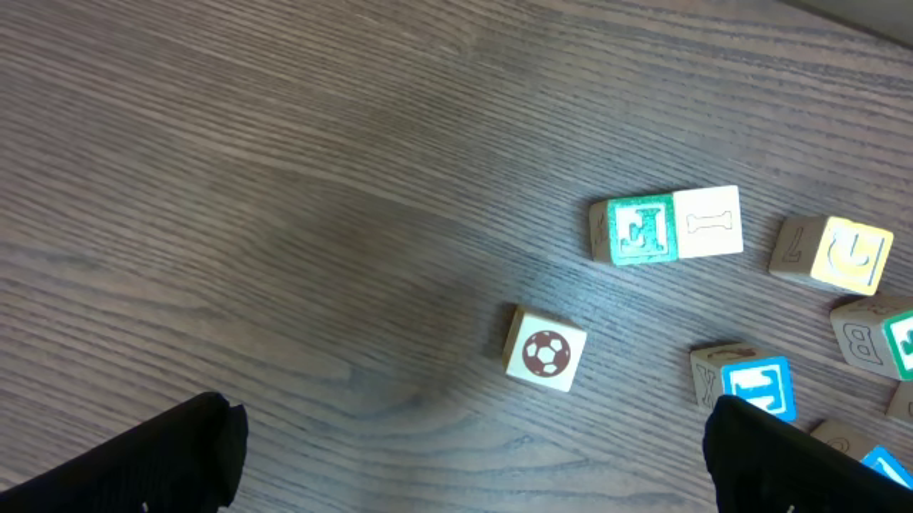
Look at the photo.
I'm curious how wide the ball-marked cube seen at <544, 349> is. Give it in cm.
3.3 centimetres.

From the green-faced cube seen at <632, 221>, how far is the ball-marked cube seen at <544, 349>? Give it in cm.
7.0 centimetres.

